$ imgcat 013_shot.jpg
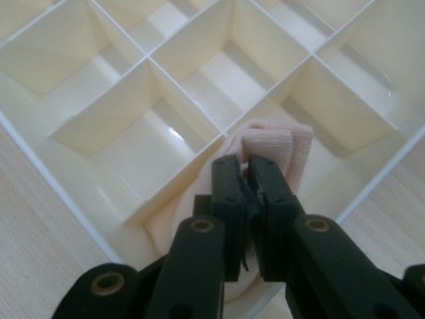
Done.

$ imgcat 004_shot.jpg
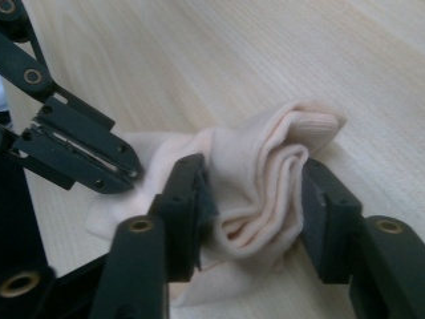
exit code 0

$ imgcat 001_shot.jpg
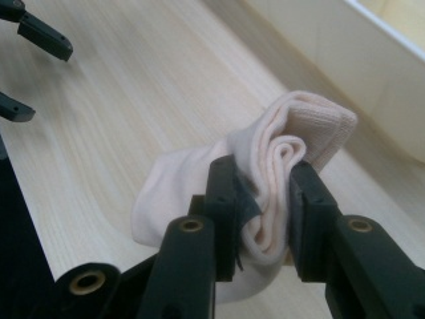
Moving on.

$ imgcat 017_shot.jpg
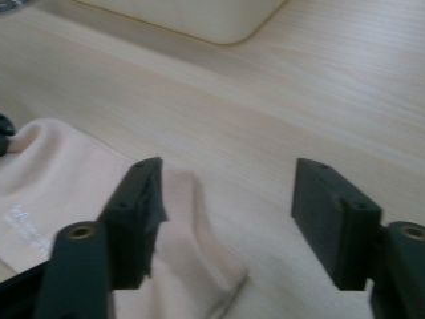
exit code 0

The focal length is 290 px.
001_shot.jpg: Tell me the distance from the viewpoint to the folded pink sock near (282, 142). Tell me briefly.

Around 94 millimeters.

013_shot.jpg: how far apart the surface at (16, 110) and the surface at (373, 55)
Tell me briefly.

Around 213 millimeters.

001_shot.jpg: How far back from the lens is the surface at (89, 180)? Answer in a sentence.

The surface at (89, 180) sits about 230 millimeters away.

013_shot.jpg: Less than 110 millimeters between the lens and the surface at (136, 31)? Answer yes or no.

No.

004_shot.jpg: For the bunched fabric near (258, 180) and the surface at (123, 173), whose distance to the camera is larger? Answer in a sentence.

The surface at (123, 173) lies farther out.

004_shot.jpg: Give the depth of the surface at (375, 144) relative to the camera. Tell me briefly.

Estimated at 107 millimeters.

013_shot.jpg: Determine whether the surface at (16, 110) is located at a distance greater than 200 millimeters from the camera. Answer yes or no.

No.

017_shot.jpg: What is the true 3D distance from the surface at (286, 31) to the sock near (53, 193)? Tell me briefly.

Best guess: 217 millimeters.

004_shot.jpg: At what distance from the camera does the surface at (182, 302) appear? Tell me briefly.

Estimated at 90 millimeters.

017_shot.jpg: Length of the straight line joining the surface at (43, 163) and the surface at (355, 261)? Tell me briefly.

187 millimeters

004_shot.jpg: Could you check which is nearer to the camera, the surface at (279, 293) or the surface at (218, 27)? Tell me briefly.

Should be the surface at (279, 293).

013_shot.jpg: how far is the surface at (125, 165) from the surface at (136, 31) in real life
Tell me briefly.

Roughly 98 millimeters.

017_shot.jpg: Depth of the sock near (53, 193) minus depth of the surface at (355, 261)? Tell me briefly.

98 millimeters, approximately.

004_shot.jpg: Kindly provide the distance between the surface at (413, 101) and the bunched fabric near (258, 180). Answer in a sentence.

It's about 72 millimeters.

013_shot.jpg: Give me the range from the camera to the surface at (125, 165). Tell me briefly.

Depth: 185 millimeters.

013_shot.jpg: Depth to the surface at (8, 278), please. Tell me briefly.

Somewhere near 172 millimeters.

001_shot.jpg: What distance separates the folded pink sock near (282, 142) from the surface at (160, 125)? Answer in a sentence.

They're about 154 millimeters apart.

